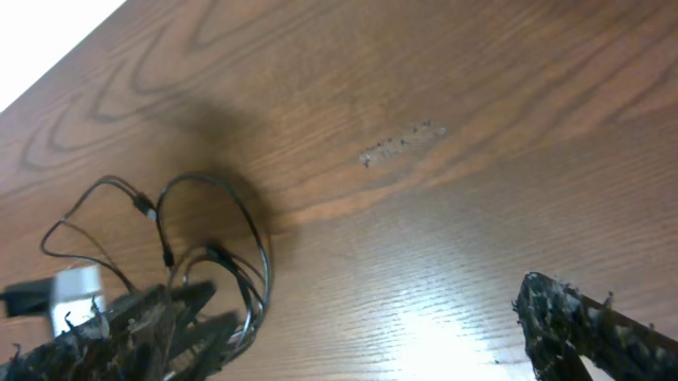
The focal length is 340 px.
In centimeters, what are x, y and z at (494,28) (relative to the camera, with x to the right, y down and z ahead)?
(12.8, -13.0, 27.5)

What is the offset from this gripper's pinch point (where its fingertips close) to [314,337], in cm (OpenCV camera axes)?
(-2.3, 12.3, 27.0)

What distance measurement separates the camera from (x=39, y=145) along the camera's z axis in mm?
534

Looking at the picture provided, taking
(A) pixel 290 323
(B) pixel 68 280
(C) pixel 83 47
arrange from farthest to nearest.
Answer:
(C) pixel 83 47, (A) pixel 290 323, (B) pixel 68 280

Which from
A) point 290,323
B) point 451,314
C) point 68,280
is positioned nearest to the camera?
point 68,280

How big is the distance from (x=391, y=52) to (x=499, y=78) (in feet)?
0.311

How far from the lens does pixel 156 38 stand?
0.420 m

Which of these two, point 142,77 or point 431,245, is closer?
point 431,245

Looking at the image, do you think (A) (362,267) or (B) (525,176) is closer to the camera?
(B) (525,176)

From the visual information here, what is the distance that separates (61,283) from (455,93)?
31.9cm

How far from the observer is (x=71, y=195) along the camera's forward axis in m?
0.511

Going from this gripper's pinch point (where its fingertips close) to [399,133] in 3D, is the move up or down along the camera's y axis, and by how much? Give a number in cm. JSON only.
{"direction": "up", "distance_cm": 8.5}

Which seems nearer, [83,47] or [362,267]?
[362,267]

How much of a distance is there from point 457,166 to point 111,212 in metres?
0.460

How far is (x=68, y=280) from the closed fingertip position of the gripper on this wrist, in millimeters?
216

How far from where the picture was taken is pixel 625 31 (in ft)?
0.797

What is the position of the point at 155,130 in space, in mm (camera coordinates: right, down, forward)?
(-228, -74, 432)

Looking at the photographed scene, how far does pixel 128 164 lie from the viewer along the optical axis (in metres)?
0.457

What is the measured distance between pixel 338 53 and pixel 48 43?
420mm

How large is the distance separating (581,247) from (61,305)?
0.366m

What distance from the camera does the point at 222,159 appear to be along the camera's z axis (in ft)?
1.291

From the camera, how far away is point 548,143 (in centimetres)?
26.7

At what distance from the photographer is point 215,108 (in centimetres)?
39.2

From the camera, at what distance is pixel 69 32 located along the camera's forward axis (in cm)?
45.6

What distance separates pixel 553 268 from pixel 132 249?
1.615ft

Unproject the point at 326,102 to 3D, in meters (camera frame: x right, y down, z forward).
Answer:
(-0.009, -0.085, 0.338)

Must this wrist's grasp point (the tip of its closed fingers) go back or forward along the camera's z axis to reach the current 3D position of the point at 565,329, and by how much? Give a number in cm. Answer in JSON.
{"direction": "back", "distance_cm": 2.3}
